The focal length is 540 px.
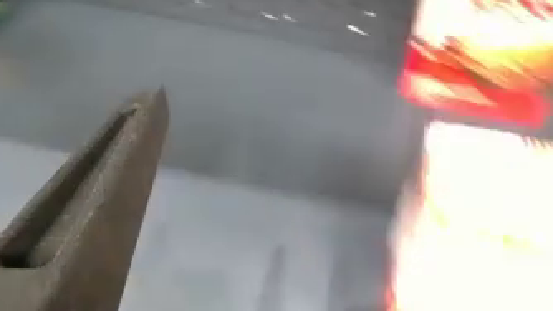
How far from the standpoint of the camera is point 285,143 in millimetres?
402

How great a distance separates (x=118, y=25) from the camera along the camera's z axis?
0.48 meters

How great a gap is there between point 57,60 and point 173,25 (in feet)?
0.32

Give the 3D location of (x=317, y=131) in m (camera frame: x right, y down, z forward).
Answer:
(0.032, -0.018, 0.410)

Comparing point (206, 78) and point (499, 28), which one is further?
point (206, 78)

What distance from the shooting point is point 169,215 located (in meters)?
0.36

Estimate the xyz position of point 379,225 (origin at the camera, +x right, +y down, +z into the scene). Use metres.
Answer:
(0.069, 0.046, 0.355)

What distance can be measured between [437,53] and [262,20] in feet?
0.52

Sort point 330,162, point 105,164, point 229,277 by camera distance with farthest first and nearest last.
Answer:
point 330,162, point 229,277, point 105,164

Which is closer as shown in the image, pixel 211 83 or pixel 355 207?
pixel 355 207

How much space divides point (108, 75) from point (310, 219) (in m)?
0.20

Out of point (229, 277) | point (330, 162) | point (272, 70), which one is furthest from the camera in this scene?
point (272, 70)

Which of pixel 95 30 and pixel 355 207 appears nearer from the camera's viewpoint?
pixel 355 207

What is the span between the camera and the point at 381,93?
1.438ft

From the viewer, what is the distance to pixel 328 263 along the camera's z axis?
1.105 ft

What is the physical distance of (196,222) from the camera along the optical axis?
356 mm

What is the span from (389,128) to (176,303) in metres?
0.20

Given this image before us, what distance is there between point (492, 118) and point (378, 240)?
0.536 ft

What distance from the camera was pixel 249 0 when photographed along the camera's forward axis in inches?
18.14

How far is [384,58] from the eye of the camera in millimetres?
464

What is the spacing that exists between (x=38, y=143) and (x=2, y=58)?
101 mm

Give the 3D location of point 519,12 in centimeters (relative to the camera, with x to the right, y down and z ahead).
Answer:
(17.0, -10.1, 35.8)

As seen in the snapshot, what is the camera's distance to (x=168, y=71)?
1.467 ft
